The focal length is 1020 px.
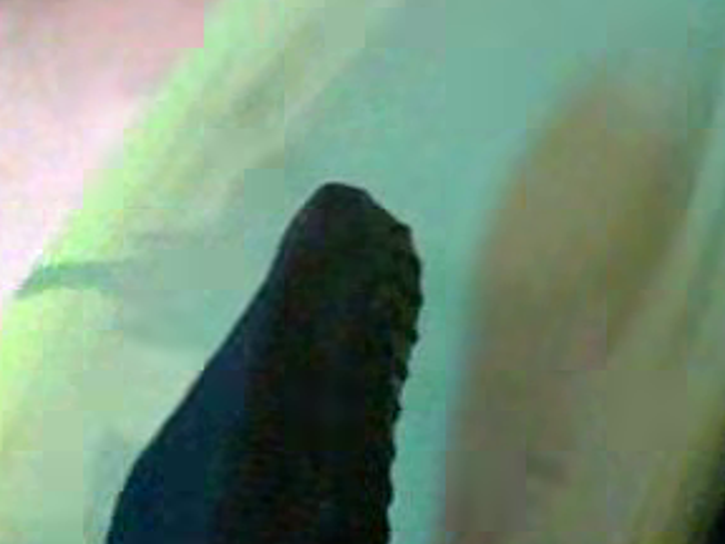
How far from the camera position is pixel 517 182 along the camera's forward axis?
12.0 cm

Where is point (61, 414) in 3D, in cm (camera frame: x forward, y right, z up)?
(21.6, -6.1, -2.8)

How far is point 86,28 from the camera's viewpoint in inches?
20.10

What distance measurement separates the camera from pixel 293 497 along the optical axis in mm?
67

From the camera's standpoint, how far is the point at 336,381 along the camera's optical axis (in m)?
0.074

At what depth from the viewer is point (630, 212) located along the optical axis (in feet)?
0.306

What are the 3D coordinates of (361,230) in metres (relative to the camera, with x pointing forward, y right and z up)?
(0.089, 0.000, 0.004)

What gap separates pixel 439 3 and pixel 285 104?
4.7cm

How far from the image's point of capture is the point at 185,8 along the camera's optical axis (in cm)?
44.8

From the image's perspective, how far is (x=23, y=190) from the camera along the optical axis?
1.480 feet

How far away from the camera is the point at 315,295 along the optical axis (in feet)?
0.262

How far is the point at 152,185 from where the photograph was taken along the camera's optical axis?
233mm

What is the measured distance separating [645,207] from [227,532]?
0.048 m

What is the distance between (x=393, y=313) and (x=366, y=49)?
0.337 feet

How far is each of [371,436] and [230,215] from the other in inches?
5.14

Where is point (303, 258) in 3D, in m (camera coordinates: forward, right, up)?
(0.085, -0.005, 0.001)
